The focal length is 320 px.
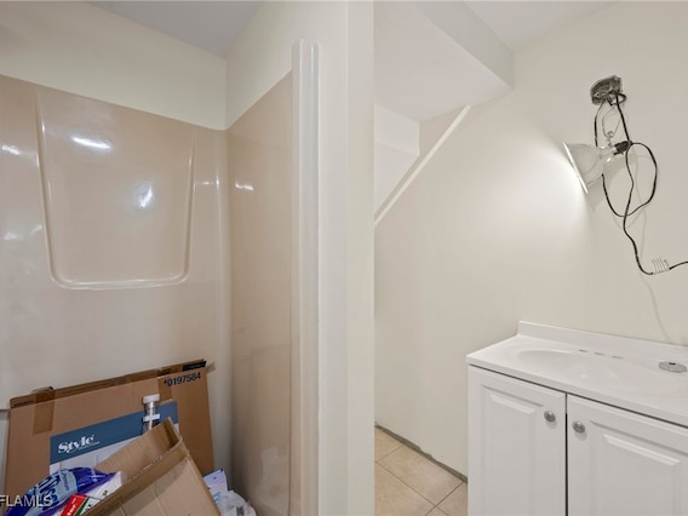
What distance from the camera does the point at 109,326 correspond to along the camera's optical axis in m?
1.38

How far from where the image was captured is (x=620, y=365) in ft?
4.18

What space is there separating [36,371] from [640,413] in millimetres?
2088

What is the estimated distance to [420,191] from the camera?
212 cm

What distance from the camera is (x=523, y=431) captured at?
1.19 metres

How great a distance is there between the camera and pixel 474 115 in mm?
1838

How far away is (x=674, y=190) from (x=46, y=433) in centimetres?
254

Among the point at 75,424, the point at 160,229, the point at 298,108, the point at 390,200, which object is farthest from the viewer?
the point at 390,200

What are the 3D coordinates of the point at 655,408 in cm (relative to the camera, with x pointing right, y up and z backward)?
(93, -45, -90)

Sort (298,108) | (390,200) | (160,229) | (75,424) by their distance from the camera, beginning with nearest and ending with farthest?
(298,108)
(75,424)
(160,229)
(390,200)

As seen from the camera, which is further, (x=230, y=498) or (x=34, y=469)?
(x=230, y=498)

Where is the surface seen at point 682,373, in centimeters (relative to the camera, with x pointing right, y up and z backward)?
(129, -44, -115)

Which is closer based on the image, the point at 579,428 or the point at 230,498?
the point at 579,428

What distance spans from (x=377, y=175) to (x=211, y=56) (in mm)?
1146

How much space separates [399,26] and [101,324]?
1.74m

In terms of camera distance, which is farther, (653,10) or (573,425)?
(653,10)

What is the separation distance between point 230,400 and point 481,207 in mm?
1710

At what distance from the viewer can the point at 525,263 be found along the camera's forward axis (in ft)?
5.39

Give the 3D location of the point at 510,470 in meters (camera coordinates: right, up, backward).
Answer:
(0.67, -0.85, -1.24)

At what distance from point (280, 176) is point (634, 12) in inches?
65.4

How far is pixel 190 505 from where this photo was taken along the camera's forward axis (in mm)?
994

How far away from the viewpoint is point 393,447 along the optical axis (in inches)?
88.1

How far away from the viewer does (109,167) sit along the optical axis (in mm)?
1386
